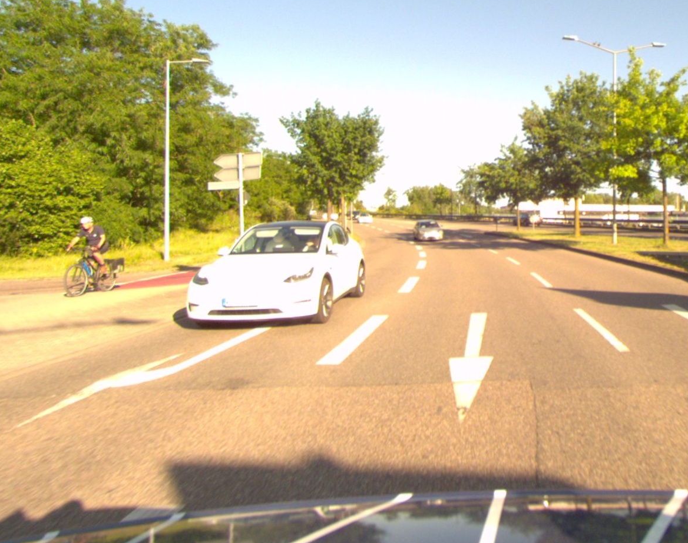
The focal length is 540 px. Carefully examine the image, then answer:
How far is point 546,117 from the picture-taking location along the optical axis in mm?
29619

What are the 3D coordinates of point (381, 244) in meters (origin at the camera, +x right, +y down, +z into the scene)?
(2.85, -1.76, 35.93)

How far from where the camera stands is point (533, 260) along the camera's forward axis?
19.6m

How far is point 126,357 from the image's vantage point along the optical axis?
8168 mm

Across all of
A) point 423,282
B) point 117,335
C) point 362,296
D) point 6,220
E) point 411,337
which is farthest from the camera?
point 6,220

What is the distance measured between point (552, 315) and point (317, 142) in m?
24.5

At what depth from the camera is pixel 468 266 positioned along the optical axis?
18.0 m

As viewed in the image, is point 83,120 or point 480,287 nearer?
point 480,287

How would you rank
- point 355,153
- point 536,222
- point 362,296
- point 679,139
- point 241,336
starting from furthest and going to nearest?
point 536,222, point 355,153, point 679,139, point 362,296, point 241,336

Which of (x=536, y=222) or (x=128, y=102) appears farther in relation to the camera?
(x=536, y=222)

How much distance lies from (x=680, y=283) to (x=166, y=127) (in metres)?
26.8

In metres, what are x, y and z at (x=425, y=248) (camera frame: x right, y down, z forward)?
(4.75, -1.24, 29.79)

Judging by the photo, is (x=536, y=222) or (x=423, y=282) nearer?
(x=423, y=282)

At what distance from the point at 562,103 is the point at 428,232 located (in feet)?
40.6

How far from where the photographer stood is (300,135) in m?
30.4

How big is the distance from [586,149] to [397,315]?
24.6 meters

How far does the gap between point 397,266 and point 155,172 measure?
16.8 metres

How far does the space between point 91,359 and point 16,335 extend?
249 cm

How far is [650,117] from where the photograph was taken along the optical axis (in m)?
16.6

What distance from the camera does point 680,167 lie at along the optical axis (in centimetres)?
1669

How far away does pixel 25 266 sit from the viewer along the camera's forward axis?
23.2m

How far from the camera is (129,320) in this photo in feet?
36.2

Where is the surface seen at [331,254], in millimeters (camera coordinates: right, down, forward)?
(-83, -290, 9324)
